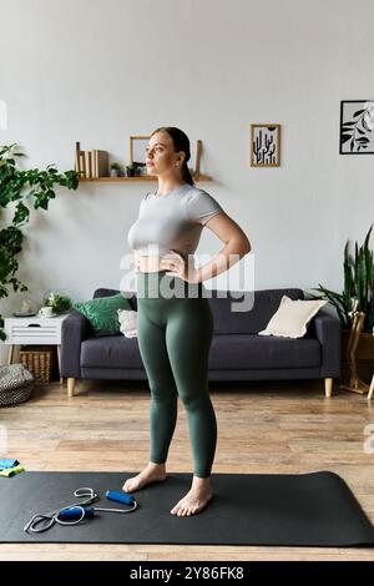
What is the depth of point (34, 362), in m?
4.715
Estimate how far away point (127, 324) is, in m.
4.496
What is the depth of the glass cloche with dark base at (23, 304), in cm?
490.6
